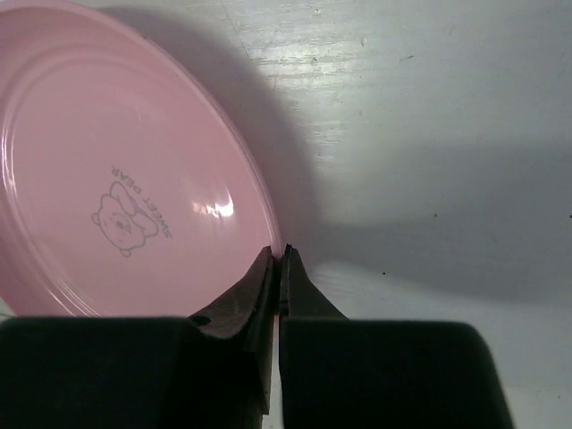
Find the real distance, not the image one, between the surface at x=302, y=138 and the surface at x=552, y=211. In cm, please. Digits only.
9.2
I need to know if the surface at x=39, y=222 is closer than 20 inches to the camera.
Yes
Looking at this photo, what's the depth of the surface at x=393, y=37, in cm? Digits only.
11.5
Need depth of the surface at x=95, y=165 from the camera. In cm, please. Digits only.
17.0
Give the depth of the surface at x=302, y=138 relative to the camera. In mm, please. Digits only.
138
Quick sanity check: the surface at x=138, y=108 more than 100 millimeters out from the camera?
Yes
